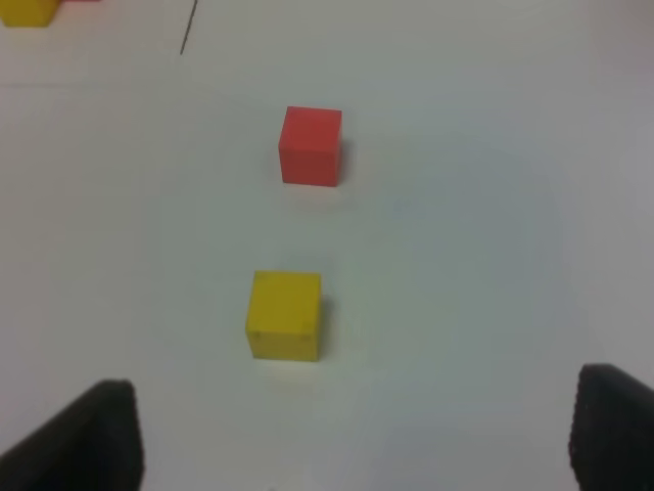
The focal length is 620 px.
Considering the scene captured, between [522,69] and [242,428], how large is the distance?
1.271ft

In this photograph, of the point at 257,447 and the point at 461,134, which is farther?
the point at 461,134

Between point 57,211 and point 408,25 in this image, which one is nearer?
point 57,211

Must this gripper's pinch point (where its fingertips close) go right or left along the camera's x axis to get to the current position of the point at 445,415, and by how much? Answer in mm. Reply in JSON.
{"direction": "right", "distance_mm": 66}

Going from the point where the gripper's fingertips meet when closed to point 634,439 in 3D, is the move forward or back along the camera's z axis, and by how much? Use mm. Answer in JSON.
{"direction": "back", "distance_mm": 23}

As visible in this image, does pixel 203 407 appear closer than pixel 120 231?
Yes

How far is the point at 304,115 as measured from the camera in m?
0.453

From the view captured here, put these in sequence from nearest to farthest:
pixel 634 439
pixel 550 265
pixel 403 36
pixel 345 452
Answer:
1. pixel 634 439
2. pixel 345 452
3. pixel 550 265
4. pixel 403 36

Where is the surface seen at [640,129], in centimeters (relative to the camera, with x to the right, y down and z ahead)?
(25.0, -9.4, 50.5)

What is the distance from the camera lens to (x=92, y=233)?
0.447m

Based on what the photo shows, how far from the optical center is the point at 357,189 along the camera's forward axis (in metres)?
0.470

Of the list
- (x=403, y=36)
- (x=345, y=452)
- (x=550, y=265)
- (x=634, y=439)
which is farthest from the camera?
(x=403, y=36)

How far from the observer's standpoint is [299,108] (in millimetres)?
457

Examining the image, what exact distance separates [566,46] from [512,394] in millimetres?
345

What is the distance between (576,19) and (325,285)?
37.4 centimetres

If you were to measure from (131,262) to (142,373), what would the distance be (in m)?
0.086

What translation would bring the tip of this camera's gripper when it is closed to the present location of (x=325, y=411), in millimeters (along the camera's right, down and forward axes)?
(-5, 68, 250)

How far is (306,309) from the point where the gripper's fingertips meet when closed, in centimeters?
24.4

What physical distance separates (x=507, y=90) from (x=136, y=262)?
334 millimetres

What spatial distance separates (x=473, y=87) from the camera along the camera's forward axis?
536 mm

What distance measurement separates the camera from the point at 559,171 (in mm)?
480

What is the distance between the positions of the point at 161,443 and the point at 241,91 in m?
0.302

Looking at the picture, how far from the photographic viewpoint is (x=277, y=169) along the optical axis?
483mm

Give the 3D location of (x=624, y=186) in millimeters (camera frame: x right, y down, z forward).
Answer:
(221, -45, 470)

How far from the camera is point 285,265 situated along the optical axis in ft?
1.412

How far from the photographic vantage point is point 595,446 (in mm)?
110

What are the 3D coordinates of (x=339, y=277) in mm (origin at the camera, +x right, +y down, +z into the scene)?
(7, 21, 425)
